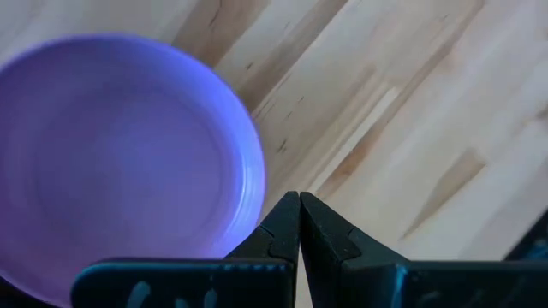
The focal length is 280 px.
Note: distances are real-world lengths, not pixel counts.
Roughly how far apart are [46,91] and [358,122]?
0.233 metres

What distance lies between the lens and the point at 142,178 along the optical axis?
0.215 metres

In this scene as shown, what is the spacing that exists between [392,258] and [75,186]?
0.228m

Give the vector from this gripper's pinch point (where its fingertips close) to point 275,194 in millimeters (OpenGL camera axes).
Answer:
(-11, -14, -132)

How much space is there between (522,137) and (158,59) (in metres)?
0.352

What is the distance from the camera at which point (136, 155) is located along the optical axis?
21.0 centimetres

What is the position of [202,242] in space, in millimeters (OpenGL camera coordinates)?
(-62, -73, -235)

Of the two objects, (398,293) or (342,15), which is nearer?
(398,293)

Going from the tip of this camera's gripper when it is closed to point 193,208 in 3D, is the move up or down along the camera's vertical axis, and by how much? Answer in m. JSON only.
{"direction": "down", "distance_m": 0.024}

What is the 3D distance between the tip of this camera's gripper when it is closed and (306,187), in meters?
0.138

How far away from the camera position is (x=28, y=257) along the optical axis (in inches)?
7.52

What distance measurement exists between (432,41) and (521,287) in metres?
0.263

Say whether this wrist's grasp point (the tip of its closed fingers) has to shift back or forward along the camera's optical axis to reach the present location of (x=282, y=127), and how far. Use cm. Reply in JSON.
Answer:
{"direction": "forward", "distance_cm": 12.2}

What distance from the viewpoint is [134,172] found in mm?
213

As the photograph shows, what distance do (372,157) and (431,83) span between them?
0.087m

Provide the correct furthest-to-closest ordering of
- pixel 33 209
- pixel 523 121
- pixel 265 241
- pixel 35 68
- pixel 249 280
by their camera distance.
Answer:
1. pixel 523 121
2. pixel 33 209
3. pixel 35 68
4. pixel 265 241
5. pixel 249 280

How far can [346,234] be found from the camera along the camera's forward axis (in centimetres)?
7.0

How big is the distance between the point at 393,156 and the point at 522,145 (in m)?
0.151

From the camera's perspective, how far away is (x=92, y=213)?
21.2 cm

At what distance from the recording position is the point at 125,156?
20.9 centimetres

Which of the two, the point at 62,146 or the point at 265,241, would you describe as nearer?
the point at 265,241

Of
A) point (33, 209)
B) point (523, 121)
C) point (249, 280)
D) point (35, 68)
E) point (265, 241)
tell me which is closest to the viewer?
point (249, 280)

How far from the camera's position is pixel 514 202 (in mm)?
299

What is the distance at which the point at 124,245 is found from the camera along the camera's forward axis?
223 mm

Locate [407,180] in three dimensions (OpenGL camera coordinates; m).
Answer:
(0.127, -0.024, -0.266)

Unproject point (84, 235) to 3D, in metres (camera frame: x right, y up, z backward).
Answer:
(-0.147, -0.061, -0.211)

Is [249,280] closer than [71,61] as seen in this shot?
Yes
